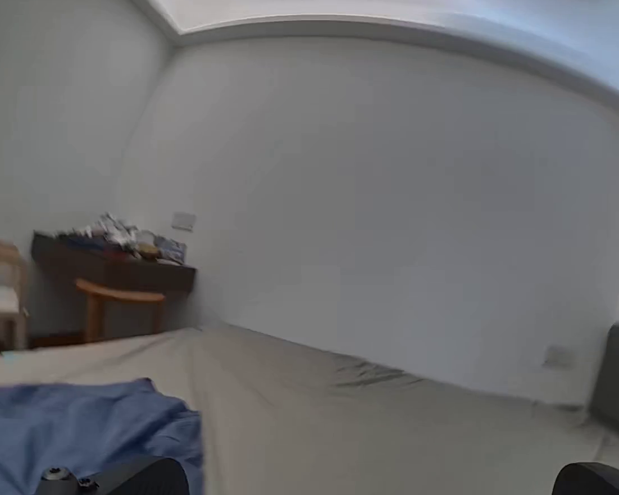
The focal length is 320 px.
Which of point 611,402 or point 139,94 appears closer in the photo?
point 611,402

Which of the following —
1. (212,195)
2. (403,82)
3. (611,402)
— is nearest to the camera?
(611,402)

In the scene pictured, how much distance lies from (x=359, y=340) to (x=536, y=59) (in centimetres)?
190.3

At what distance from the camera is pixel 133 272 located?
1318 millimetres

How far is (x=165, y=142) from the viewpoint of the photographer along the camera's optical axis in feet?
6.97

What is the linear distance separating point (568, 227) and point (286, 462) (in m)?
1.56

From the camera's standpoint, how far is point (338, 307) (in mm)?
1555

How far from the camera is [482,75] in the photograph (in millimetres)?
1445

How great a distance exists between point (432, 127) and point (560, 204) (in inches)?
29.75

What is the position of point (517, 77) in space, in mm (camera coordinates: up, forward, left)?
(1012, 1377, -1069)

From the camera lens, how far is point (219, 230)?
1.86 meters

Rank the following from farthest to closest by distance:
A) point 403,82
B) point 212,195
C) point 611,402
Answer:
1. point 212,195
2. point 403,82
3. point 611,402

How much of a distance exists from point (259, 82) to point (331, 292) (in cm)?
141.1

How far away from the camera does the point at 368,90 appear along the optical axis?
1651mm

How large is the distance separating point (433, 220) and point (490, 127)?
23.60 inches

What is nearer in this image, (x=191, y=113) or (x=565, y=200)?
(x=565, y=200)

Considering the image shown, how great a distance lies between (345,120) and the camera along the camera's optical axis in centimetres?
166.9

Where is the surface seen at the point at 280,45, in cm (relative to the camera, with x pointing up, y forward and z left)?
(135.6, 191.6, 25.3)

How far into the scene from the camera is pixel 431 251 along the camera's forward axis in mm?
1429

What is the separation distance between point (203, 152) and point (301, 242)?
3.066 ft

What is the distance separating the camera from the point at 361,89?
5.466 ft

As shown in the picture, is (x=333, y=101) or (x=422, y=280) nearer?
(x=422, y=280)

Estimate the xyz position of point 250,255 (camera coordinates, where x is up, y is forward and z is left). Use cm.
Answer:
(-3.6, 176.4, 32.8)
